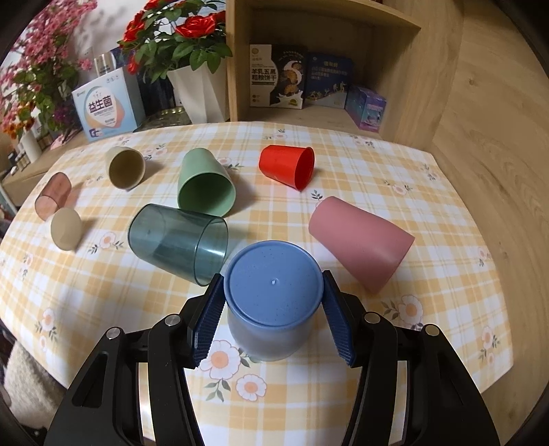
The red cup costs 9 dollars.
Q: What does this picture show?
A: A black robot gripper is around a blue-and-white cup over a table with a checked floral cloth, with several other coloured cups lying around it.
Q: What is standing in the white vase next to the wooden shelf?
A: Flowers
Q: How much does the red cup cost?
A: 9 dollars
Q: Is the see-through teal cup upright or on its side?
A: The see-through teal cup is lying on its side.
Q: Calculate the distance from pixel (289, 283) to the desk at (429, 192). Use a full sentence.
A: Between pixel (289, 283) and the desk at (429, 192), the distance is 0.398 m.
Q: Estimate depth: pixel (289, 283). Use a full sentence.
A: In camera coordinates, pixel (289, 283) has a depth of 0.106 m.
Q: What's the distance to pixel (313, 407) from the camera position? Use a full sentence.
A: From where the picture was taken, pixel (313, 407) is about 0.135 m away.
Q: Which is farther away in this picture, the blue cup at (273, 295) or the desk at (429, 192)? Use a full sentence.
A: Ranking the blue cup at (273, 295) and the desk at (429, 192) by depth, the farther comes out as the desk.
